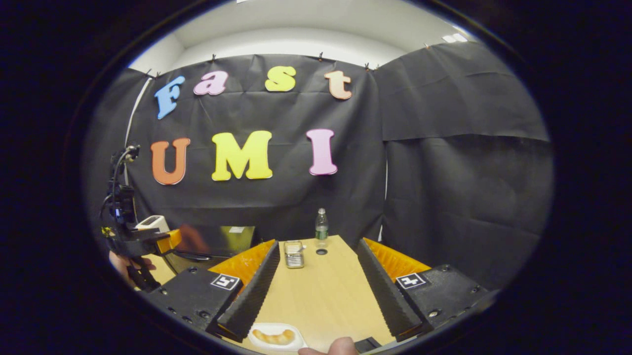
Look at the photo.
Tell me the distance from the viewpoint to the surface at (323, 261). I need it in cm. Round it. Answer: 58 cm
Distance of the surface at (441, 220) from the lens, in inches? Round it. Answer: 23 in
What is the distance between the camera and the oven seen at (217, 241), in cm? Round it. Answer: 40 cm
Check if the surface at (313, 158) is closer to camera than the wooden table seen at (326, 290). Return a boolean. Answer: False
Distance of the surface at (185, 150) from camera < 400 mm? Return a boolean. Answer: False
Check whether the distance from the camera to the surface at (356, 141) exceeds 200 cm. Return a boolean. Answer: False
